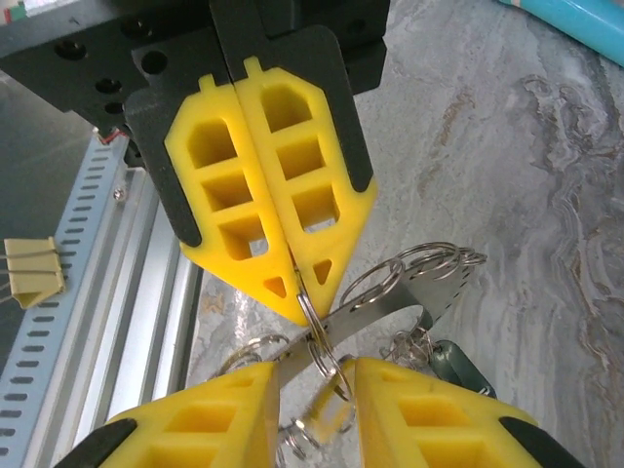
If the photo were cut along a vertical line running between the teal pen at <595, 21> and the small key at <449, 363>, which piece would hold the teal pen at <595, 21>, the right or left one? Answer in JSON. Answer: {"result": "right"}
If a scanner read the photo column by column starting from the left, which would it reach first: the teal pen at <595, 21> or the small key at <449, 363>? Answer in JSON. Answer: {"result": "the small key"}
